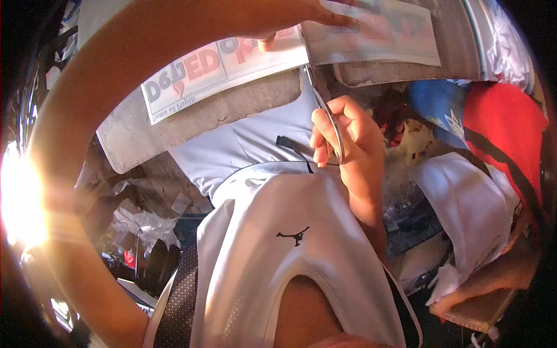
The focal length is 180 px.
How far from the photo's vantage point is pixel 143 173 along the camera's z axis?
45.81 inches

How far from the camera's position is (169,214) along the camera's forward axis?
1345 millimetres

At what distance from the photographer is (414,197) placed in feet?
3.84

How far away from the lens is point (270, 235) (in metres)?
0.26

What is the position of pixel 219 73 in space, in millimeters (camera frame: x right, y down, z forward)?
(-77, -124, 197)

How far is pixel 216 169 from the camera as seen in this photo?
443mm

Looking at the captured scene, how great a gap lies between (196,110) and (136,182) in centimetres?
151.1

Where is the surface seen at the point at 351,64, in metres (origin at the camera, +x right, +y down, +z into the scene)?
(0.095, -0.139, 0.192)

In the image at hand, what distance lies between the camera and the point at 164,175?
3.868ft

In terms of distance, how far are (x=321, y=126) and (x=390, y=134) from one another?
1.13m

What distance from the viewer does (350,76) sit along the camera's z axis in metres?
0.20

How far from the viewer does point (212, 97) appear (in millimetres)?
214

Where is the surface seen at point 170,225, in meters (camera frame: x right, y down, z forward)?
(-1.020, 0.512, 1.395)

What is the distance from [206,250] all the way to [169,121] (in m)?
0.20

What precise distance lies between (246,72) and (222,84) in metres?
0.04

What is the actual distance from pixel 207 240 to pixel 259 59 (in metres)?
0.27

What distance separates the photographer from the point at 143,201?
4.202 ft

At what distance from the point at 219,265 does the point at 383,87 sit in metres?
1.20
